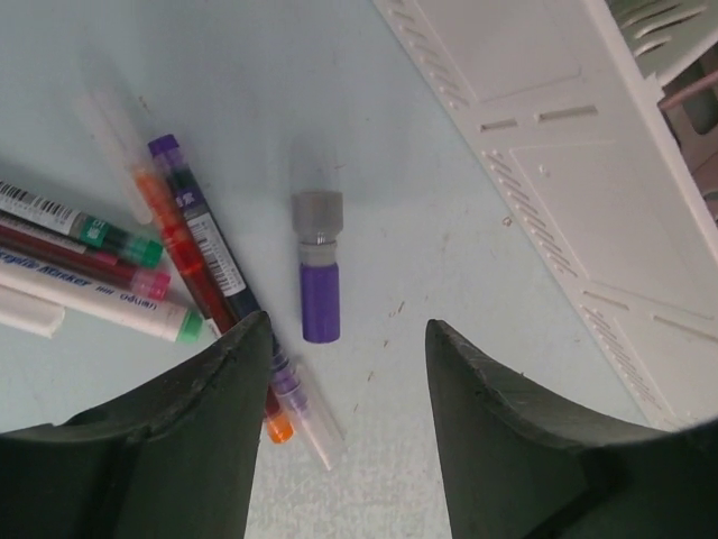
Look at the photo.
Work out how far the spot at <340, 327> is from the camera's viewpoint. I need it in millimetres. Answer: Approximately 193 mm.
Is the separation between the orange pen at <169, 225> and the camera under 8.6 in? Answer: Yes.
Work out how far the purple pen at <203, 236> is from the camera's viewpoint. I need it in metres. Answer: Approximately 0.166 m.
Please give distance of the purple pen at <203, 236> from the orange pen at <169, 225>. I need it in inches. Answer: Approximately 0.5 in.
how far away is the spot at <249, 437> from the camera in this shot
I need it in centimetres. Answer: Approximately 11.9 cm.
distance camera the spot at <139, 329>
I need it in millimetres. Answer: Approximately 167 mm.
